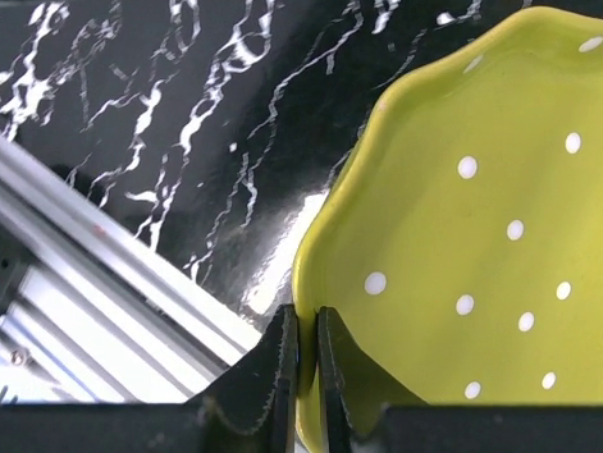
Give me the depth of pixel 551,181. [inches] approx. 6.9 in
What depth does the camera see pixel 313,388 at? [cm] approx. 14.1 cm
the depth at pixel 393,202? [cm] approx. 15.9 cm
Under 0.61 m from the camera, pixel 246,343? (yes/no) yes
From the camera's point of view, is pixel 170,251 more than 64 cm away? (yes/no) no
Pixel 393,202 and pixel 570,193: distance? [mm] approx. 72 mm
